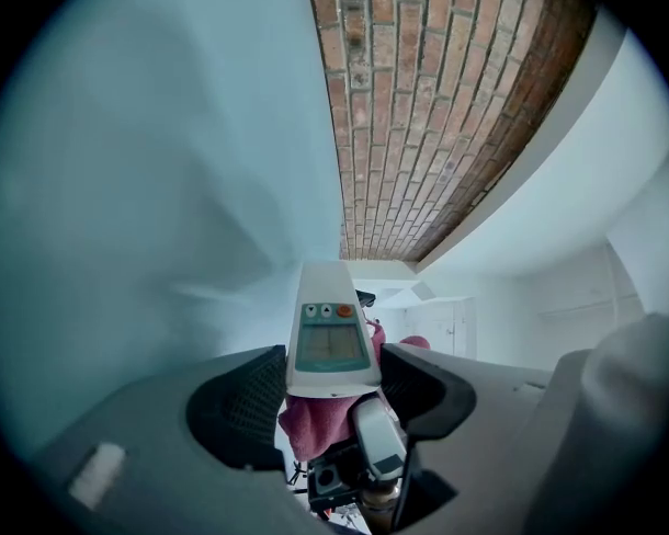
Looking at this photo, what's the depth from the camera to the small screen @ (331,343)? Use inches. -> Depth: 3.8in.
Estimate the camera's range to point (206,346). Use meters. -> Somewhere near 0.082m.
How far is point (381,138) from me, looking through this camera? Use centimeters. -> It's roughly 43.9cm from the lens.
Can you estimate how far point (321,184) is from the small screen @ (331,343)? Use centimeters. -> Close to 35.0cm.
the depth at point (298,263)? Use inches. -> Close to 9.8in.
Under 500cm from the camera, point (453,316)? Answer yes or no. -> Yes.
